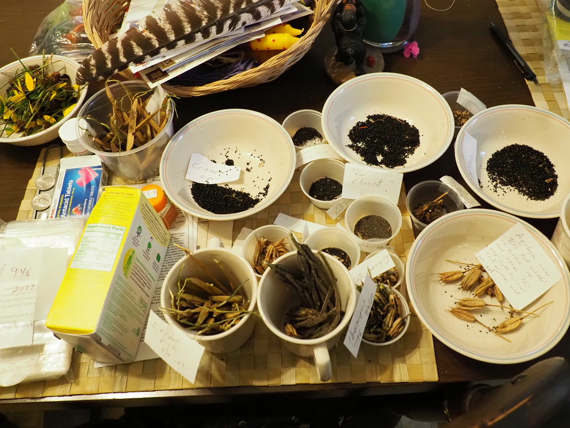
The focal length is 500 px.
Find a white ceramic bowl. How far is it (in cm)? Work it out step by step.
Position in the image: (443, 295)
Endpoints: (417, 237), (551, 347)
Size in pixels = √((551 - 417)² + (347 - 237)²) = 173 px
True size ≈ 16.0 cm
Distance from the camera = focal length × true size / size in pixels = 500 × 16.0 / 173 = 46.2 cm
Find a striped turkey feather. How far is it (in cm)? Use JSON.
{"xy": [194, 20], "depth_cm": 55.5}
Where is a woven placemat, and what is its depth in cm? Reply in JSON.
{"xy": [259, 345], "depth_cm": 46.1}
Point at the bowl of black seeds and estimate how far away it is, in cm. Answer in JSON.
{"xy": [524, 159], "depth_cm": 56.9}
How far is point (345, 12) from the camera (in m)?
0.567
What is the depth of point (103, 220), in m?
0.425
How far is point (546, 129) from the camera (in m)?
0.568
